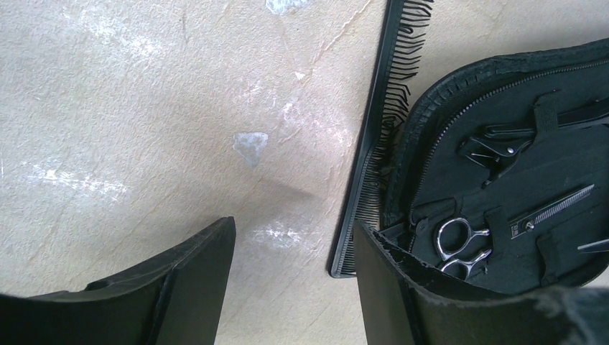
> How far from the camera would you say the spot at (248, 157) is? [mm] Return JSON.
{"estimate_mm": 151}
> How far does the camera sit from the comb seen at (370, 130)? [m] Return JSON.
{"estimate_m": 0.166}
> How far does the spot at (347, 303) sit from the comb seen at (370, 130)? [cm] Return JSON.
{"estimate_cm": 11.0}
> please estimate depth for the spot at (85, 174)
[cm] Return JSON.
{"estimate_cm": 13.0}
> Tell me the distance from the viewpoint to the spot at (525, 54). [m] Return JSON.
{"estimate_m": 0.135}
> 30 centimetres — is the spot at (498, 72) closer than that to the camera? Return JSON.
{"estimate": true}
